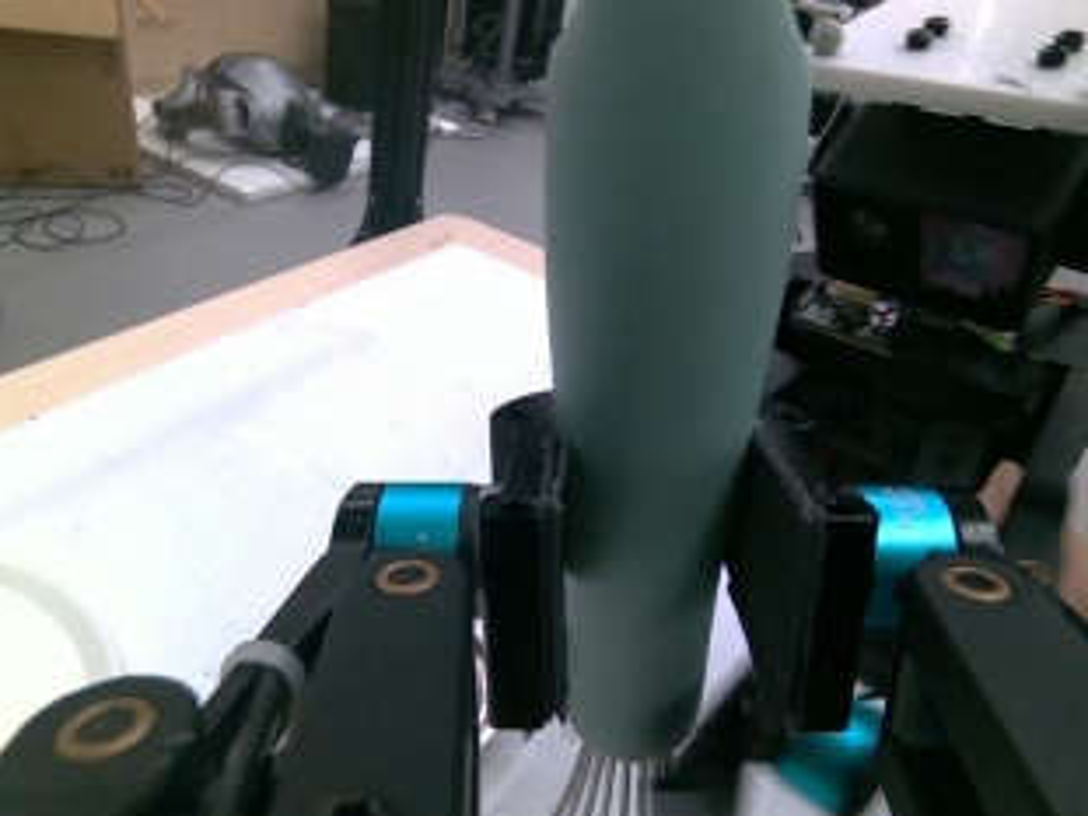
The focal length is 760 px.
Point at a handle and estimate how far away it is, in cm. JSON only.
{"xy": [669, 316], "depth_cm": 7.9}
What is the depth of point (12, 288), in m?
1.61
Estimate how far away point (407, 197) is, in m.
1.52
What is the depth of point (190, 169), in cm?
222.8
